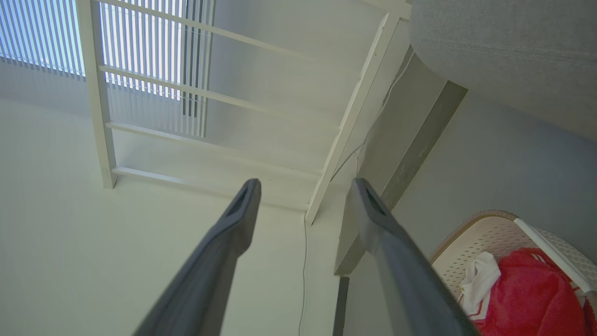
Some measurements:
- the spot at column 130, row 46 vs the spot at column 275, row 285, which is further away
= spot at column 275, row 285
- the spot at column 518, row 119 vs the basket seen at column 494, row 233, which is further away
= spot at column 518, row 119
- the spot at column 182, row 217 vs the spot at column 452, row 30, which is further away
= spot at column 182, row 217
- the spot at column 528, row 38 vs the spot at column 326, row 241, which is further away
= spot at column 326, row 241
